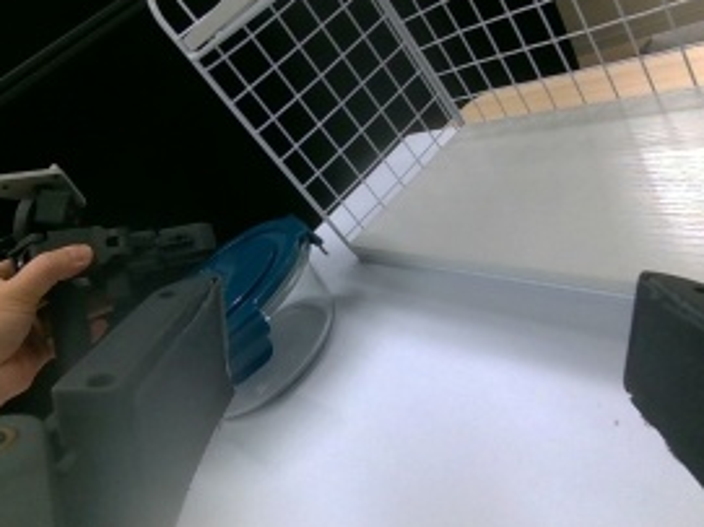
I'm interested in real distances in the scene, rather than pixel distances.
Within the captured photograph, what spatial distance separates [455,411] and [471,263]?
0.314ft

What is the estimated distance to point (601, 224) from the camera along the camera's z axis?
0.27m

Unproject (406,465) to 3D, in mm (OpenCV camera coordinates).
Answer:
(25, 91, 250)

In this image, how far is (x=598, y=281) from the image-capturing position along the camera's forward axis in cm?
24.8

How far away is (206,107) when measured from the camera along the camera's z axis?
4.211 ft

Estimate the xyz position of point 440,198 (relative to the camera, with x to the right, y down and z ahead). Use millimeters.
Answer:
(64, -46, 404)

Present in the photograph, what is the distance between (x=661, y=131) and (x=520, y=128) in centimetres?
12.2

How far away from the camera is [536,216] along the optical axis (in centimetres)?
31.2

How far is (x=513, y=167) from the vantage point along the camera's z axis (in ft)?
1.22

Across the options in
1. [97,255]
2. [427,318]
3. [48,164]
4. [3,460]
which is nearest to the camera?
[3,460]

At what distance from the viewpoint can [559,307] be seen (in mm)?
266

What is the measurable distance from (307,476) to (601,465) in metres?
0.15

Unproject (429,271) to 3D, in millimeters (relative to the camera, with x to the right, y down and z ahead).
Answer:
(51, 5, 366)

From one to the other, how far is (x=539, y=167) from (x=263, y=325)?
7.66 inches

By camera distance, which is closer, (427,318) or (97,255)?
(427,318)

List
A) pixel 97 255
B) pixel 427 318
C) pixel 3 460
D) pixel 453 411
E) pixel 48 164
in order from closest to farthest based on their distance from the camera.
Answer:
1. pixel 3 460
2. pixel 453 411
3. pixel 427 318
4. pixel 97 255
5. pixel 48 164

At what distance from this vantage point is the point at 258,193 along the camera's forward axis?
4.439ft

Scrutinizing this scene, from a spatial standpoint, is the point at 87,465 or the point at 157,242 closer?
the point at 87,465

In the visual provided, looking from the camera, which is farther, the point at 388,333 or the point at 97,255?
the point at 97,255

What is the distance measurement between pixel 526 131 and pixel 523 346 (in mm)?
200

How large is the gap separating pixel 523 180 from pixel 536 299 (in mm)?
101

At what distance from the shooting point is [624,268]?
0.24 meters

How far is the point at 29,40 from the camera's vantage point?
1125 mm
